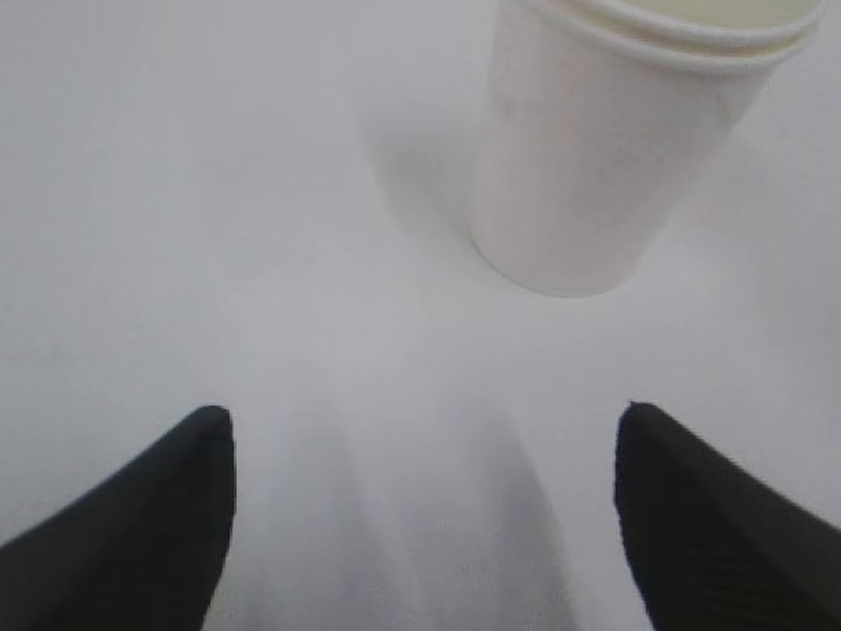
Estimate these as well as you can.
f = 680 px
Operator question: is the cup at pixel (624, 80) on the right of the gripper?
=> yes
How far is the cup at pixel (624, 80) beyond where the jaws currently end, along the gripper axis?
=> 30 mm
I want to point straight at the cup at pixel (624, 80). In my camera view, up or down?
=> up
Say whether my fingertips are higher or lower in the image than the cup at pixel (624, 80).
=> lower
